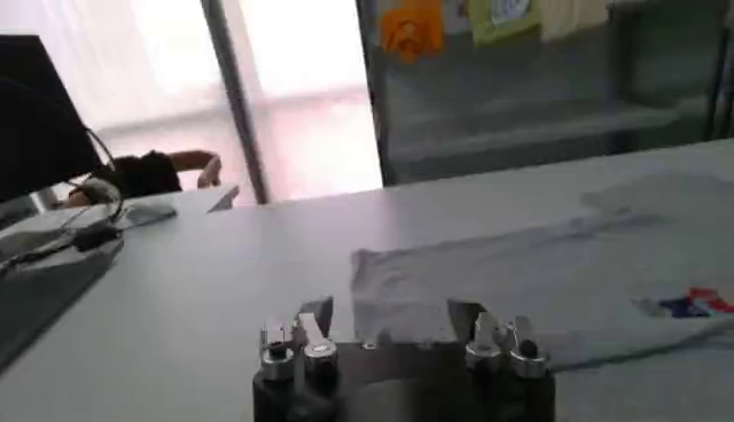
Operator: From the camera's viewpoint, is the surface at x=79, y=187 closer in than the surface at x=643, y=203?
Robot: No
Operator: Please tell me the depth of the surface at x=497, y=86 as seen from the camera. Roughly is fine.
Robot: Approximately 1.48 m
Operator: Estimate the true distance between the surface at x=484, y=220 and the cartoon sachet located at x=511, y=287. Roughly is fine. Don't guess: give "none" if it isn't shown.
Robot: none
Operator: Say which is nearer to the lens: the surface at x=243, y=87 or the shirt located at x=516, y=287. Don't guess: give "none" if it isn't shown.
Robot: The shirt located at x=516, y=287
